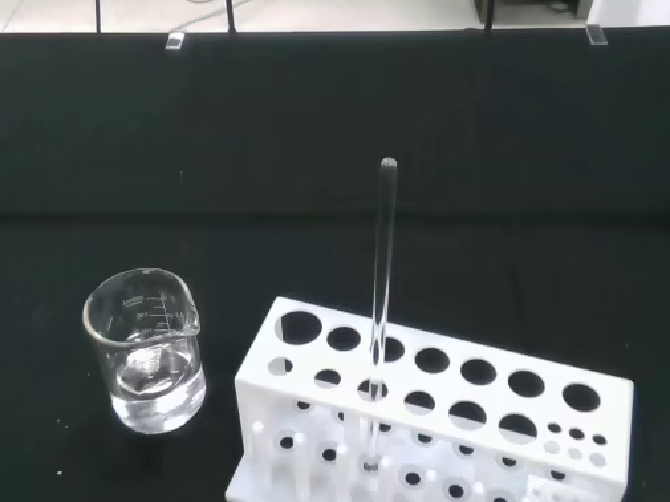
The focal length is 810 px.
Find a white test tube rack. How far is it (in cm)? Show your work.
Position in the image: (502, 441)
Endpoints: (237, 398), (625, 489)
Apparent span = sqrt((625 - 237)^2 + (489 - 398)^2) = 399 px
Physical span: about 22.7 cm
Depth = focal length * physical span / apparent span = 810 * 22.7 / 399 = 46.1 cm
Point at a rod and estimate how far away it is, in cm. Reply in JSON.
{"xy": [388, 189], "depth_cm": 39.6}
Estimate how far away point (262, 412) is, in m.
0.51
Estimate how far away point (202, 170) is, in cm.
77.7
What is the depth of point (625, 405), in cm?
47.1
